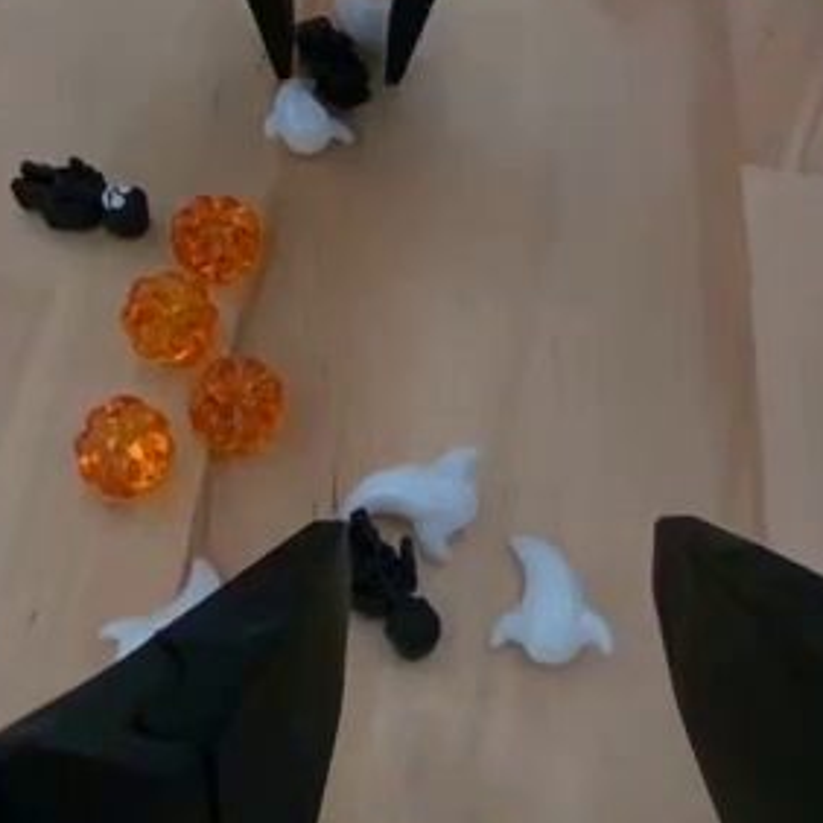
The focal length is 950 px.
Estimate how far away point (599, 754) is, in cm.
20.5
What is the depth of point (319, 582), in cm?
9.1
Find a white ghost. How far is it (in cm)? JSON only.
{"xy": [550, 605], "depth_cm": 21.1}
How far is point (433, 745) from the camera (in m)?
0.202
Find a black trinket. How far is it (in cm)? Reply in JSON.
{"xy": [386, 585], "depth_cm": 20.8}
